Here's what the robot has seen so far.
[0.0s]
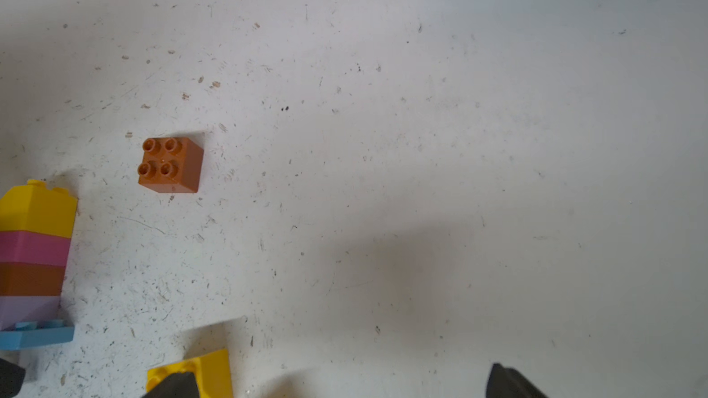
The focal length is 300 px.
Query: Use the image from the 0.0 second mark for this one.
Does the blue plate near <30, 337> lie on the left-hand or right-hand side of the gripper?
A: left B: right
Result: A
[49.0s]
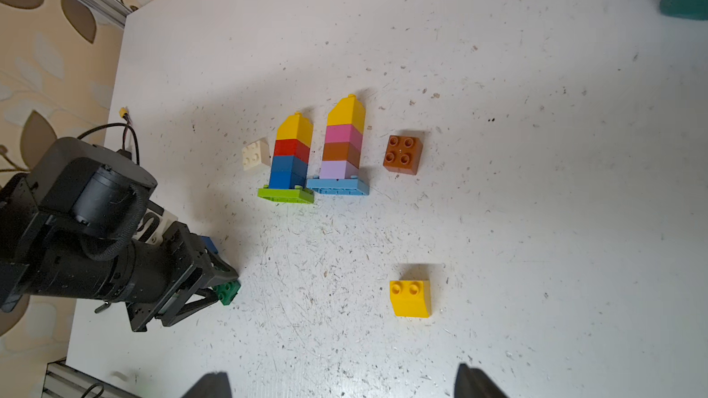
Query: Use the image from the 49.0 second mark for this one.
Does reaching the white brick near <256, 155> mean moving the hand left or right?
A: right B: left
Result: B
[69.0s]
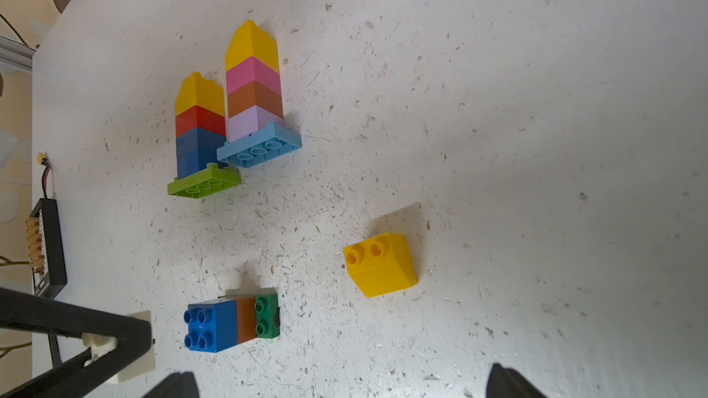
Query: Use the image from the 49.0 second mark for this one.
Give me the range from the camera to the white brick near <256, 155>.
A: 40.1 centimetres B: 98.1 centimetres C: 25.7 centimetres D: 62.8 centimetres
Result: A
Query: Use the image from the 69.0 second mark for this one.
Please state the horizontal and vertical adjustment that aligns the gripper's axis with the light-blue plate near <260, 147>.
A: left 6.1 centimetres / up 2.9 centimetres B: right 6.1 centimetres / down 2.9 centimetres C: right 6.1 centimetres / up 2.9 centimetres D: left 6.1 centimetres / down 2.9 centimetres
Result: A
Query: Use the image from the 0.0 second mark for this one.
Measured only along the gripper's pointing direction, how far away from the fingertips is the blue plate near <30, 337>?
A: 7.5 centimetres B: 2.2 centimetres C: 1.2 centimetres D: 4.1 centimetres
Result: A
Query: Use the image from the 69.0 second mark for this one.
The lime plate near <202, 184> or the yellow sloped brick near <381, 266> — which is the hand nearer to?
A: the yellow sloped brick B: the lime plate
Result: A
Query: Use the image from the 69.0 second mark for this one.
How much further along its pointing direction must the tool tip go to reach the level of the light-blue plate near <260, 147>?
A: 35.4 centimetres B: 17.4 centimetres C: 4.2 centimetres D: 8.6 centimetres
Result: B
